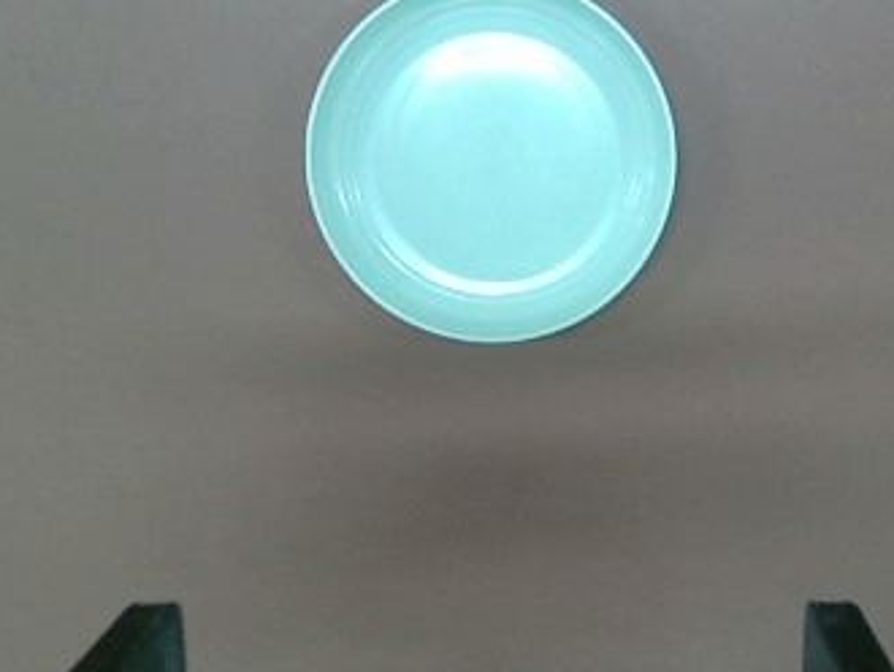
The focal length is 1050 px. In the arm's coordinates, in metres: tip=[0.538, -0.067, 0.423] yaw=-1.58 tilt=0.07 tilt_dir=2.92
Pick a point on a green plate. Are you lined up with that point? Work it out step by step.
Green plate: pixel (491, 134)
Where the gripper would land: (557, 222)
Offset right in the image ~ -0.034 m
Offset up in the image ~ 0.050 m
Image right, in the arm's axes = (cos(yaw), sin(yaw)) = (cos(-1.58), sin(-1.58)) = (-0.009, -1.000)
Image up, in the arm's axes = (-sin(yaw), cos(yaw)) = (1.000, -0.009)
Move = offset right * image right + offset up * image up = -0.034 * (-0.009, -1.000) + 0.050 * (1.000, -0.009) = (0.050, 0.034) m
Target = tip + move = (0.538, -0.067) + (0.050, 0.034) = (0.588, -0.033) m
Distance to move = sqrt(0.050**2 + 0.034**2) = 0.060 m
Lined up (within 0.02 m)? 0.060 >= 0.02, so no
